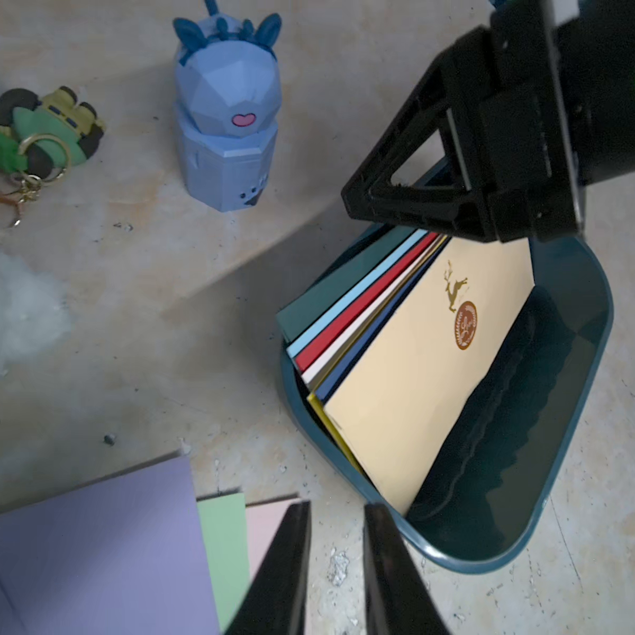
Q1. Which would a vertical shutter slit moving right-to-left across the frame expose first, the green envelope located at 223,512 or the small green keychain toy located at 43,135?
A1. the green envelope

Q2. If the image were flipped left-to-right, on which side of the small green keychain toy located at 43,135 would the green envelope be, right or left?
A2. left

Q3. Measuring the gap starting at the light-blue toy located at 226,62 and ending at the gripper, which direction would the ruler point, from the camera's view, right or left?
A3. right

